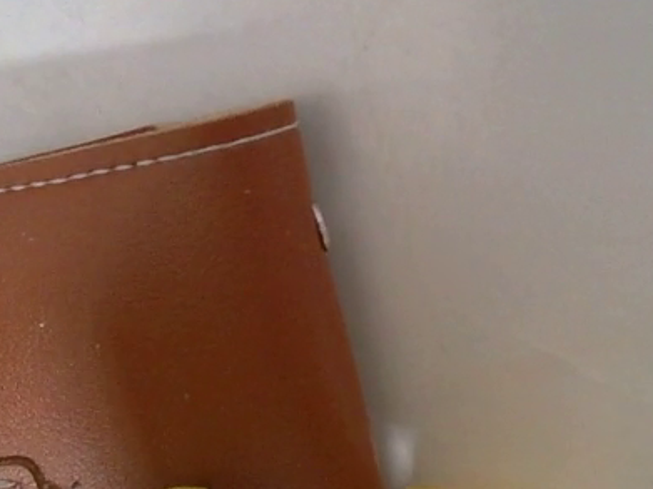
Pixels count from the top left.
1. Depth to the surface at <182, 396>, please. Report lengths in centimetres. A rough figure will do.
roughly 9 cm
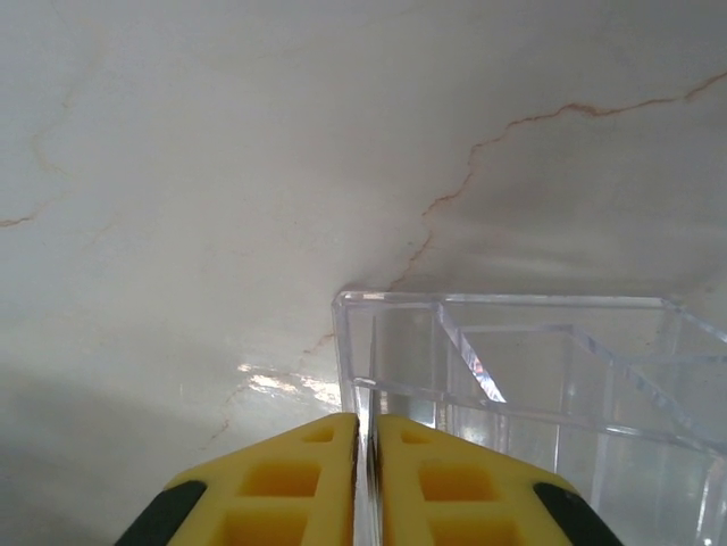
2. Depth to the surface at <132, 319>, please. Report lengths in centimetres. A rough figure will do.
roughly 17 cm
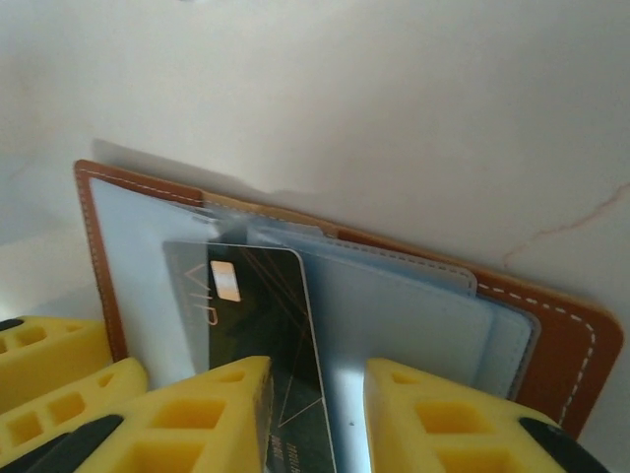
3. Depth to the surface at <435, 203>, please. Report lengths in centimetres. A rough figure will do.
roughly 8 cm
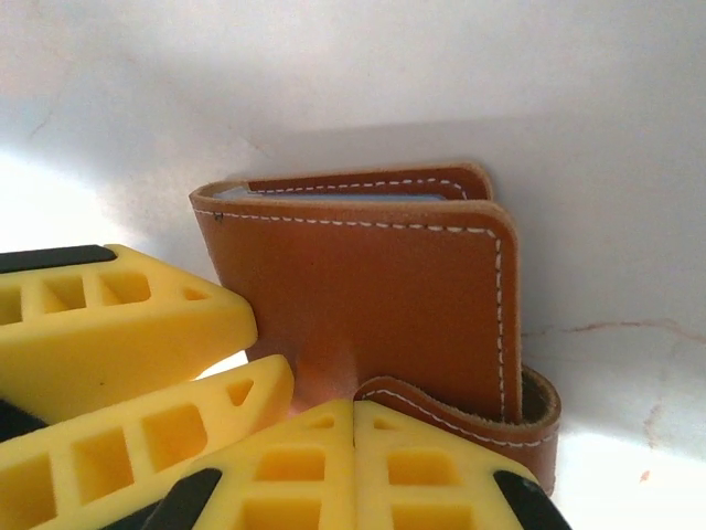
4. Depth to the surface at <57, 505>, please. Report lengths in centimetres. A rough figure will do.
roughly 7 cm
